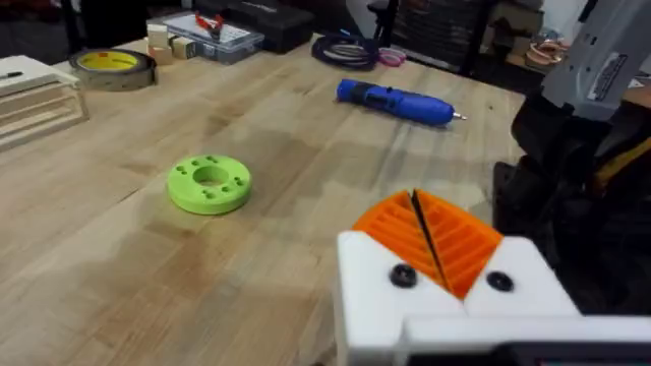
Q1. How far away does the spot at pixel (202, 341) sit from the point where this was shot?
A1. 28.2 cm.

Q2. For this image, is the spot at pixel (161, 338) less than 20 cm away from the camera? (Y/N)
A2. N.

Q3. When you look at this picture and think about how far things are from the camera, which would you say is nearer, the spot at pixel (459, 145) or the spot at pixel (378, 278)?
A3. The spot at pixel (378, 278).

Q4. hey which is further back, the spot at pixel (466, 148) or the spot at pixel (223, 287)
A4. The spot at pixel (466, 148).

